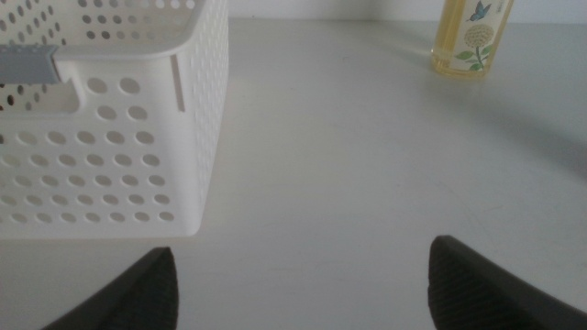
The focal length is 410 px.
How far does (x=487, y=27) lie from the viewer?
0.422 meters

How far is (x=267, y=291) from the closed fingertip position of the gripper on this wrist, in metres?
0.135

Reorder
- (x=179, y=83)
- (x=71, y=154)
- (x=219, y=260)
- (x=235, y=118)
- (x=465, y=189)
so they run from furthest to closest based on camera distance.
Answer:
(x=235, y=118) → (x=465, y=189) → (x=219, y=260) → (x=71, y=154) → (x=179, y=83)

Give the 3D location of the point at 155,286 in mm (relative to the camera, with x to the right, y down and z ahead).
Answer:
(-34, 29, 100)

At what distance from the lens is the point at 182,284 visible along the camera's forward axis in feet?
0.812

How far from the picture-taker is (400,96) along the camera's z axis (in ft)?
1.403

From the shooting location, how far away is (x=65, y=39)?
41.7cm

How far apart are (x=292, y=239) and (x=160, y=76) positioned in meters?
0.134

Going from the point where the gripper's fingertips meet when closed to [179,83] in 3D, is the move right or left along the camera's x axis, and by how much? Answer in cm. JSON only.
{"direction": "left", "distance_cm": 6.2}

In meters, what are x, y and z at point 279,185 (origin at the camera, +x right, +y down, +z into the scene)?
(-0.014, 0.014, 0.318)

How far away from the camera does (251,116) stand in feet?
1.291

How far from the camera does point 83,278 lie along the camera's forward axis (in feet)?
0.822

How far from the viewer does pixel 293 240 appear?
27.5cm

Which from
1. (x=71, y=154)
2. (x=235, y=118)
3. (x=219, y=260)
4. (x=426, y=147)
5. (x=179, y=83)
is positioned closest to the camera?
(x=179, y=83)

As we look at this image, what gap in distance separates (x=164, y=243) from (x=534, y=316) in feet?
0.785

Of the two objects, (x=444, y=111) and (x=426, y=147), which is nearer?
(x=426, y=147)

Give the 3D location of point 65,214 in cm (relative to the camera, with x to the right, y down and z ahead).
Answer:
(-14.9, 3.1, 26.7)

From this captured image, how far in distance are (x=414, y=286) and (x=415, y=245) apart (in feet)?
0.106

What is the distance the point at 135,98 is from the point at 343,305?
0.158 m

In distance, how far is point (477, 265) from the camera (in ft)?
0.312

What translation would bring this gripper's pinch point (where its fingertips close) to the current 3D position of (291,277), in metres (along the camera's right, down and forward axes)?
(-0.008, 0.038, 0.133)

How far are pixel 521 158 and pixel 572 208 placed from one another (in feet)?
0.198

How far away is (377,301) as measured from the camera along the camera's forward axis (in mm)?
241

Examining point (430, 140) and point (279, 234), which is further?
point (430, 140)

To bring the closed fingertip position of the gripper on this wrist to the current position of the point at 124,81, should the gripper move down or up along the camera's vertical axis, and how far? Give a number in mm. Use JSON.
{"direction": "up", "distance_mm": 71}

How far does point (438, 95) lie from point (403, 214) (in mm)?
186

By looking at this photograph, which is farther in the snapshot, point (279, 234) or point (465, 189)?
point (465, 189)
